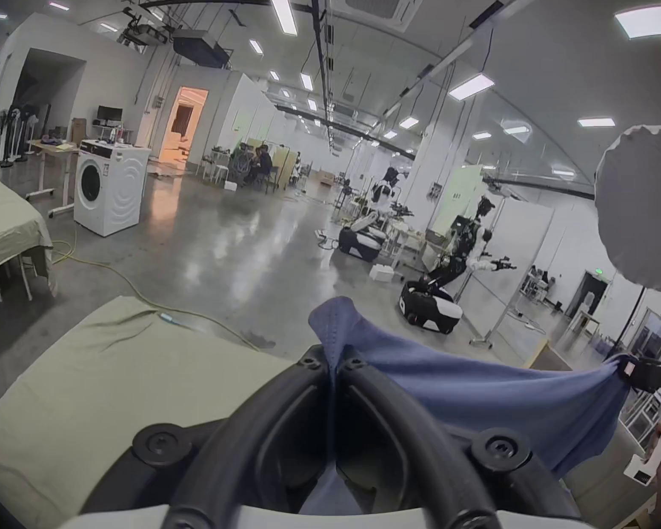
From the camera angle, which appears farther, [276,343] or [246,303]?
[246,303]

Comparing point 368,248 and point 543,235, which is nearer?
point 543,235

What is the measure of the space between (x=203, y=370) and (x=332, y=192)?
7.066m

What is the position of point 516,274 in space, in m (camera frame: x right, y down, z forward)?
(2.131, 0.157, 2.250)

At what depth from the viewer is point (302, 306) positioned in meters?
2.123

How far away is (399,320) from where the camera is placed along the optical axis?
8.060 feet

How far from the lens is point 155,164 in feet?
16.189

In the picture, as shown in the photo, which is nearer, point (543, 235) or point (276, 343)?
point (276, 343)

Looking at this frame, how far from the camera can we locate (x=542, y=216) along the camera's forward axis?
6.541ft

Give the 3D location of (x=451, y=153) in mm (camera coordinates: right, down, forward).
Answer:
(3022, -2723, 5100)

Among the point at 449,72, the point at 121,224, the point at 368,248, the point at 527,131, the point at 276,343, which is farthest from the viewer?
the point at 527,131

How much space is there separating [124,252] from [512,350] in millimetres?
4579

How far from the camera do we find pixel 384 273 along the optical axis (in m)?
3.298

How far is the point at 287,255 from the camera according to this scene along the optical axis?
3034mm

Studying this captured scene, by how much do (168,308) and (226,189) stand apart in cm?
441.7

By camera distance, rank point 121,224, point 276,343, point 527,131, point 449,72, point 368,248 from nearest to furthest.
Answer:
point 276,343, point 121,224, point 368,248, point 449,72, point 527,131

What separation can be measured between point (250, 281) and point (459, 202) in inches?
127.42

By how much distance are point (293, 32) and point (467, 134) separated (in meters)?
4.674

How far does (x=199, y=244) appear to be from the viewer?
2403 millimetres

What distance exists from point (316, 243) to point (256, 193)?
2805mm

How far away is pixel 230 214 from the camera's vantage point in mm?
3705

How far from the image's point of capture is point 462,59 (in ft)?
12.816

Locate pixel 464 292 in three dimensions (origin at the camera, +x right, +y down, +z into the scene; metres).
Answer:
(1.959, 0.438, 3.208)
